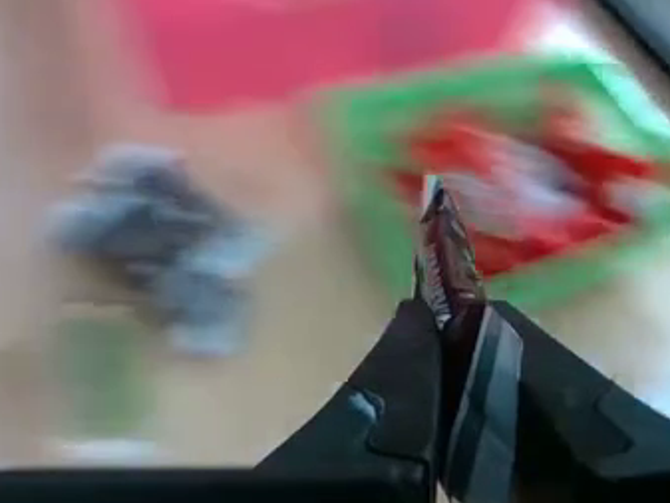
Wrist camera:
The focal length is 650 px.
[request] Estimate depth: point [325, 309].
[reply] 11.4in
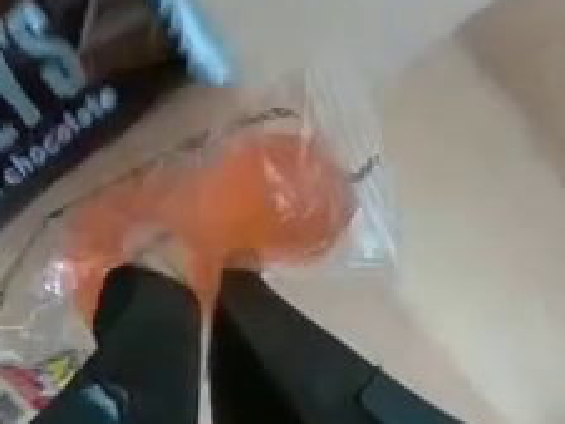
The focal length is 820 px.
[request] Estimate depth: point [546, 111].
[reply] 5.0in
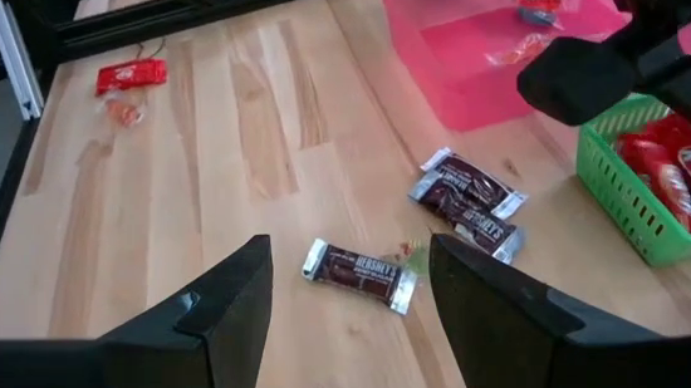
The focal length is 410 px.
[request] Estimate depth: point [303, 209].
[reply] 13.3in
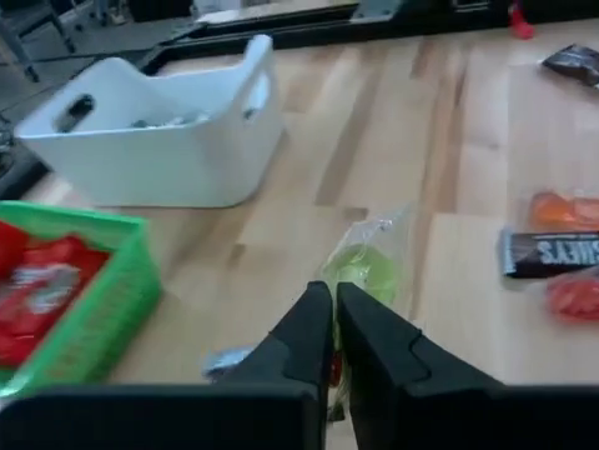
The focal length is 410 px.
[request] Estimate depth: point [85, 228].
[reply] 10.4in
